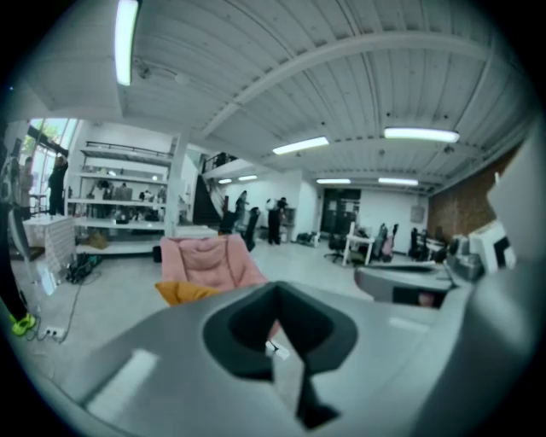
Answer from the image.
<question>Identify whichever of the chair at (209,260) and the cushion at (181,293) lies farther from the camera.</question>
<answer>The chair</answer>
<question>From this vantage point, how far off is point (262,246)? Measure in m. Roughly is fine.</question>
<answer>3.9 meters</answer>
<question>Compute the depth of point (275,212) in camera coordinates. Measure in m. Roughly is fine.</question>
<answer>3.6 meters</answer>
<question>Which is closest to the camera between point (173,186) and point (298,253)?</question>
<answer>Point (173,186)</answer>
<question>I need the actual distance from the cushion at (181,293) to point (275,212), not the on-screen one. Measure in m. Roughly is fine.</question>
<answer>3.3 meters</answer>
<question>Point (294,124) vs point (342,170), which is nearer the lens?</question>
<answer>Point (294,124)</answer>
